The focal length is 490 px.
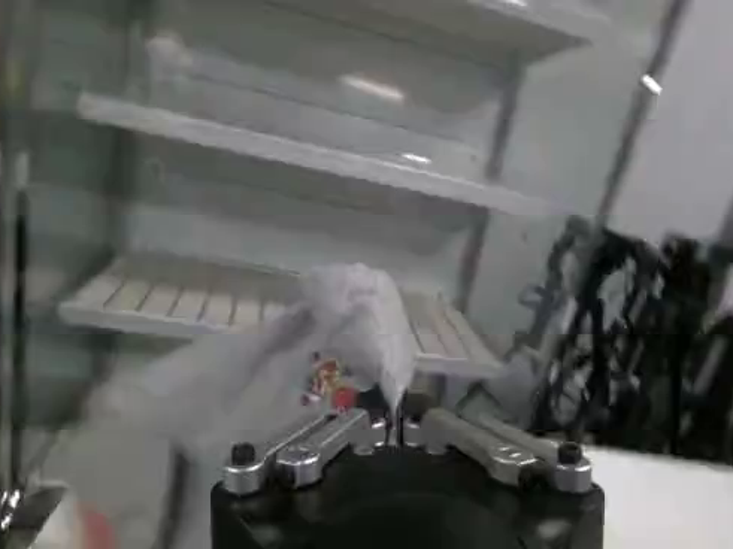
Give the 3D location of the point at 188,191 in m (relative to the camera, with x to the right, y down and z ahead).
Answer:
(-0.443, -0.206, 1.224)

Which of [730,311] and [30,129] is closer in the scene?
[30,129]

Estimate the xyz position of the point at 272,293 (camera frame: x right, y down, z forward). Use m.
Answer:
(-0.224, 0.044, 1.170)

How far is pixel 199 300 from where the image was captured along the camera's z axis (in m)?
1.039

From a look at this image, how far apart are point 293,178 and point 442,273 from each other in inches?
19.28

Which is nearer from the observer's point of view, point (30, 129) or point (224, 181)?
point (30, 129)

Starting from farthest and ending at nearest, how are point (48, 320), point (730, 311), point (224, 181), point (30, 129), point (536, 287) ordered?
point (730, 311) > point (224, 181) > point (536, 287) > point (48, 320) > point (30, 129)

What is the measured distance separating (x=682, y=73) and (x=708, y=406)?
1.050 metres

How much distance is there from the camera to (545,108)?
1.145m

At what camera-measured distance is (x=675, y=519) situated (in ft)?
1.985

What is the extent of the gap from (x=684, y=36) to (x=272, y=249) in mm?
1453

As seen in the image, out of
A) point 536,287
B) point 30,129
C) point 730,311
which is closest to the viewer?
point 30,129

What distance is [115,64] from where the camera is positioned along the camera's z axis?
104.3 centimetres

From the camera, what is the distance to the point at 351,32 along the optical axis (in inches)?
47.79

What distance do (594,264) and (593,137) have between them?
381 millimetres

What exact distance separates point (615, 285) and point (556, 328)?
0.351 meters

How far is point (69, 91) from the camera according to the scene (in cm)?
84.7

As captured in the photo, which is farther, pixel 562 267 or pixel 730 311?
pixel 730 311

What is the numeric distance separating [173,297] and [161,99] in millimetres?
503

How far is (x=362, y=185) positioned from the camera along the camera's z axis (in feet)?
4.256

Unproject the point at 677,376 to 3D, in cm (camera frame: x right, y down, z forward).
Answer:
(90.7, 29.9, 143.5)

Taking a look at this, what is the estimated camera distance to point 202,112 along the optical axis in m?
1.206

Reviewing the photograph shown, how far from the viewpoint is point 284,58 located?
120.6 centimetres
